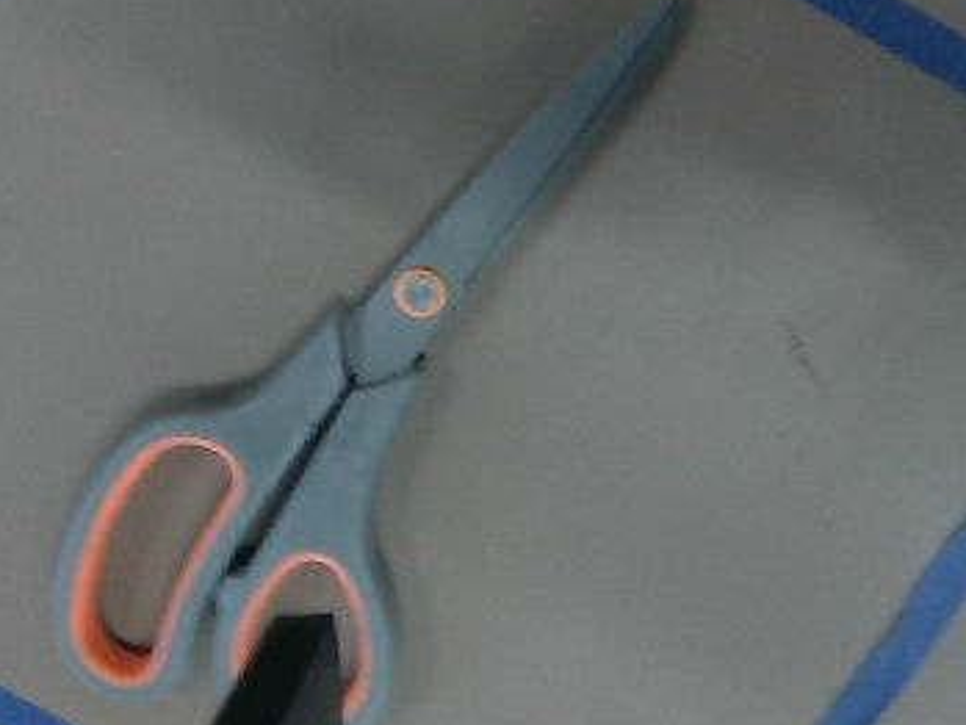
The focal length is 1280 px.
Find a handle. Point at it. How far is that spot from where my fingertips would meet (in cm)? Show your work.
Where the fingertips would meet: pixel (720, 641), depth ≈ 16.0 cm
Handle: pixel (256, 438), depth ≈ 27.7 cm
Ahead = object depth − fingertip depth = 27.7 − 16.0 = 11.7 cm
Right of the fingertips ≈ -9.2 cm
Down from the fingertips ≈ -0.1 cm
Distance = √(ahead² + right² + down²) = √(11.7² + (-9.2)² + (-0.1)²) = 14.9 cm
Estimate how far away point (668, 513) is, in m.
0.278
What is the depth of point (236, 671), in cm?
28.9
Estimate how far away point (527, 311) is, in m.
0.273
